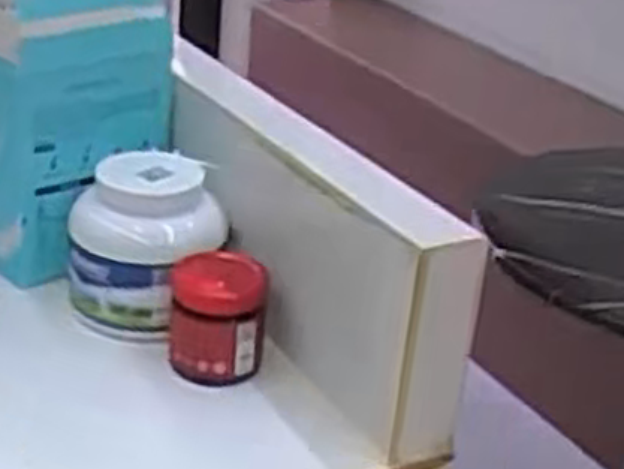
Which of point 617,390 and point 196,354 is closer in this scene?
point 196,354

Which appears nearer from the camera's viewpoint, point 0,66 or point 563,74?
point 0,66

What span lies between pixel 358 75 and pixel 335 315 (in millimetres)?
1693

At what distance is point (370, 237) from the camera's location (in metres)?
0.82

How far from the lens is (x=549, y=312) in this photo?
4.176 ft

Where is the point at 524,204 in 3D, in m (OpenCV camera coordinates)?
(0.258, -0.037, 1.418)

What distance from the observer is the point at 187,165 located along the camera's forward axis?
2.899 ft

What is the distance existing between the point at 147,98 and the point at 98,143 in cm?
5.3

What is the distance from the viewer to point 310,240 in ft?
2.83

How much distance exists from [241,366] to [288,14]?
2.01m

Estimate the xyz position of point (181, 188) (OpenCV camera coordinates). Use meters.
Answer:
(-0.098, -0.035, 0.853)

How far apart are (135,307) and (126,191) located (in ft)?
0.28

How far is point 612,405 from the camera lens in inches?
56.29

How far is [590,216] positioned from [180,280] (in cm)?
77.1

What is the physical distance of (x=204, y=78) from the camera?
914 millimetres

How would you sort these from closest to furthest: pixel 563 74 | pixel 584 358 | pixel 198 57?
pixel 198 57, pixel 584 358, pixel 563 74

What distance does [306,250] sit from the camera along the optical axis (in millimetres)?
873

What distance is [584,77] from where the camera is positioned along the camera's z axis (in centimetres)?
279.3

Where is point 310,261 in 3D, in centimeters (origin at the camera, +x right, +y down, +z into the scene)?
(-0.1, 2.1, 88.2)

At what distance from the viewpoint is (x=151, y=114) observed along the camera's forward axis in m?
0.90

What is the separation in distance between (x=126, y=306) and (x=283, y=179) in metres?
0.15

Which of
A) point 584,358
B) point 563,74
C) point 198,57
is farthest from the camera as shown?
point 563,74

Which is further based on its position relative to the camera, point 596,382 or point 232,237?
point 596,382
